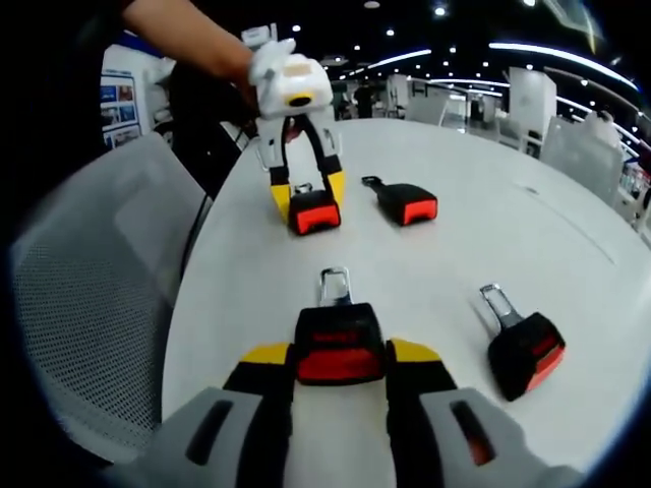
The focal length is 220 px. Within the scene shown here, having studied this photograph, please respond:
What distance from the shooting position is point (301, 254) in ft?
0.680

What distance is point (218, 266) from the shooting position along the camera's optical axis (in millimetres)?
205

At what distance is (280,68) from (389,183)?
24.3 centimetres

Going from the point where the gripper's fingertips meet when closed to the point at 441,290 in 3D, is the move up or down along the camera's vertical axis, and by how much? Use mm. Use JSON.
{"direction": "up", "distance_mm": 29}

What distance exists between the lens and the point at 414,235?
0.213m

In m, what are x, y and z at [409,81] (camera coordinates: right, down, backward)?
(2.166, -4.761, -4.451)

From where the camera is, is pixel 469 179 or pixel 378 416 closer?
pixel 378 416

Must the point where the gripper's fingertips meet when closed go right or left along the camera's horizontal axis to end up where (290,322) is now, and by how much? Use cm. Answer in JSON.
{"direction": "left", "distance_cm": 3.5}

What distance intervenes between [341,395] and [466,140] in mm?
986

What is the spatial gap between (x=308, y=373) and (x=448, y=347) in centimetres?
8.9

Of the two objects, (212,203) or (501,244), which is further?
(212,203)

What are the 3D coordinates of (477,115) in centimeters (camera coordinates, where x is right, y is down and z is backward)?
(380.8, -352.5, -387.6)

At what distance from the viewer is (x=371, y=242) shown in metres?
0.210

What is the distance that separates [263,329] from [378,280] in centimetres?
9.7

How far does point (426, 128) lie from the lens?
93.3cm

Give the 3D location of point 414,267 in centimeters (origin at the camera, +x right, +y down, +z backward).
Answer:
(7.0, 1.7, -17.6)

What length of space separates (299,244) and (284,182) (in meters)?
0.075

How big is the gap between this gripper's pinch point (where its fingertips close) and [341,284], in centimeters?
5.6

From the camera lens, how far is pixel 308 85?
0.153m

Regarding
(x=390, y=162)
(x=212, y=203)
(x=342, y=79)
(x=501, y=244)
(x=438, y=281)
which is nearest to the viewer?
(x=438, y=281)

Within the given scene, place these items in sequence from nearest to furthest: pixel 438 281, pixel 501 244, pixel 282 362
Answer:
pixel 282 362 < pixel 438 281 < pixel 501 244

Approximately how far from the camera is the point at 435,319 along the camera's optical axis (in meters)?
0.133

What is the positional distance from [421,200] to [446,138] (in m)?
0.722

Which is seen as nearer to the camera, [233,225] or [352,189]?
[233,225]

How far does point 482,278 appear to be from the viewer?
15.4cm

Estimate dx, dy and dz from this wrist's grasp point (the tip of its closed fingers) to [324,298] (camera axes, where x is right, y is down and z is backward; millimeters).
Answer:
(-10, -24, -35)

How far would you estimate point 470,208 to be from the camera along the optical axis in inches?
9.71
